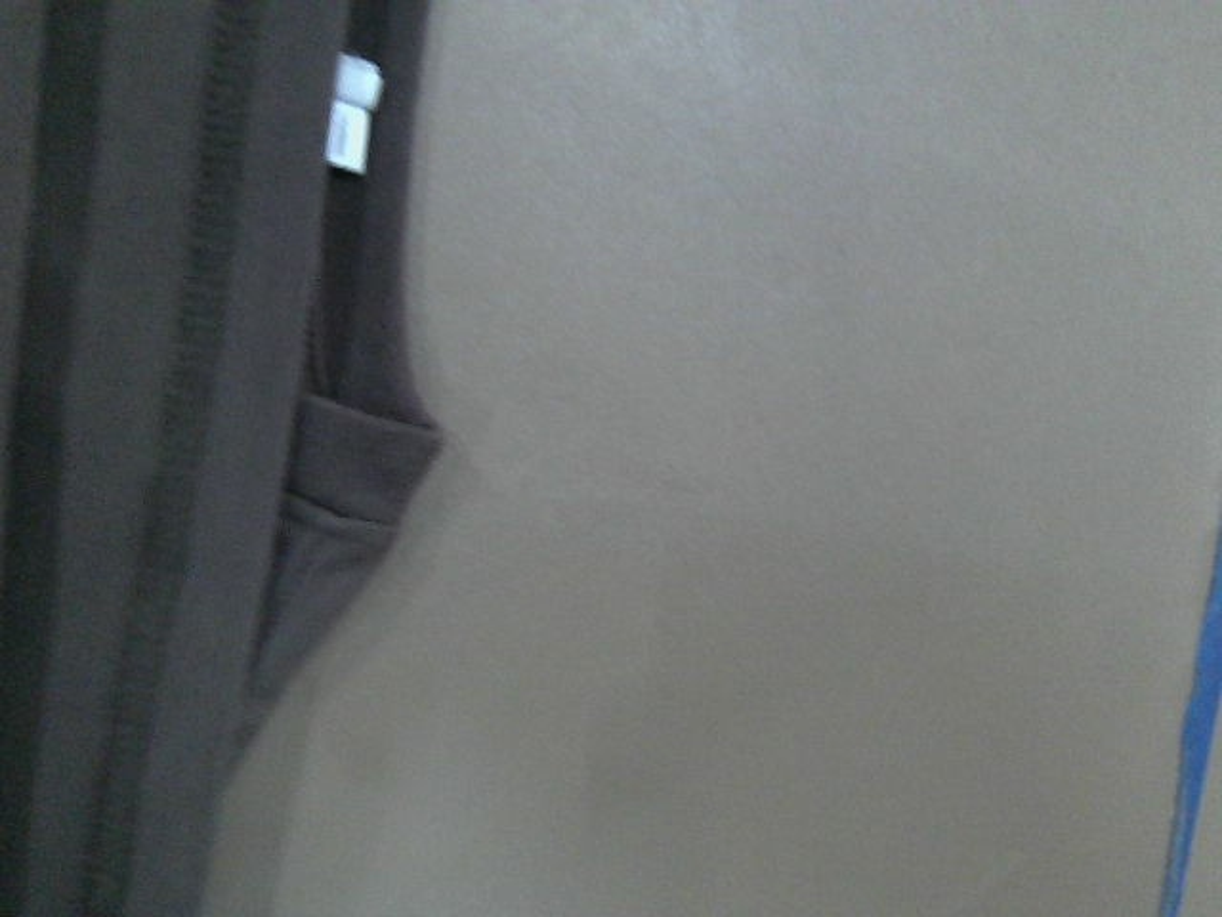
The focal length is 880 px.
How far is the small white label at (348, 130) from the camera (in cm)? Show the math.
True size ≈ 1.1 cm
Edge pixels: (344, 169), (351, 105)
Size in the image = √((351 - 344)² + (169 - 105)²) = 64 px
Depth = focal length · true size / size in the image = 880 · 1.1 / 64 = 15.1 cm
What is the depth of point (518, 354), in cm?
16.7
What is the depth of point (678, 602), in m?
0.178
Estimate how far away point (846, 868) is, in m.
0.191
